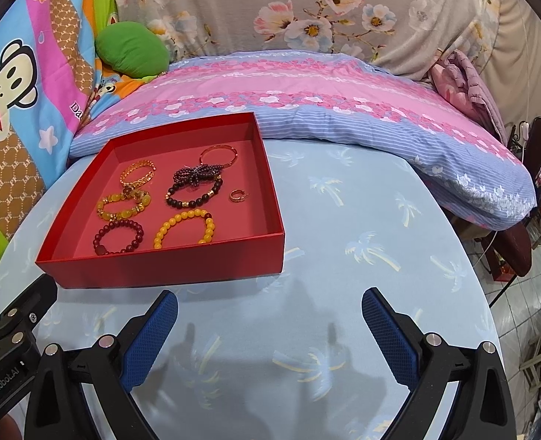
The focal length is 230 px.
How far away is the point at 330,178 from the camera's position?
0.275 meters

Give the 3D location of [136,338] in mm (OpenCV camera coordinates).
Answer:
(-46, 40, 61)

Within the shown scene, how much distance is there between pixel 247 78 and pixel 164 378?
2.167 ft

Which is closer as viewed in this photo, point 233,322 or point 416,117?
point 233,322

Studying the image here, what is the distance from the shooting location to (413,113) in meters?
0.429

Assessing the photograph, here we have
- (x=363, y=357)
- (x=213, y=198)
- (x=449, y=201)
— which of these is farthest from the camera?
(x=449, y=201)

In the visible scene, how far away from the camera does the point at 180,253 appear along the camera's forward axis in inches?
5.72

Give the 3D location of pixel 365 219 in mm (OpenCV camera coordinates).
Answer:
(100, -1, 228)

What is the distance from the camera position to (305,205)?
9.53 inches

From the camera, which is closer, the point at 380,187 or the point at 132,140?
the point at 380,187

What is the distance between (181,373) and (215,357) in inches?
1.15

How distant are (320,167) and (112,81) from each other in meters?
0.747

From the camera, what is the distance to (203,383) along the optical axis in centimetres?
12.5

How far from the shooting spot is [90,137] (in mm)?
347

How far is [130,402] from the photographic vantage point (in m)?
0.034

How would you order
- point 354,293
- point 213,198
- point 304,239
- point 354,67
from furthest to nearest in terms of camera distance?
point 354,67 > point 213,198 > point 304,239 > point 354,293

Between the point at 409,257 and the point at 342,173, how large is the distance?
0.138 meters

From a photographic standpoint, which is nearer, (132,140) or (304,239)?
(304,239)

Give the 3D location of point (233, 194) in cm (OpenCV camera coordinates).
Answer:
(-4.1, -2.8, 25.4)

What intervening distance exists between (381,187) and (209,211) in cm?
21.2

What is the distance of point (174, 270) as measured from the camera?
0.160 m

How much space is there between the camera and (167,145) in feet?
1.057

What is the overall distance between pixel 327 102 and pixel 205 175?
0.300m
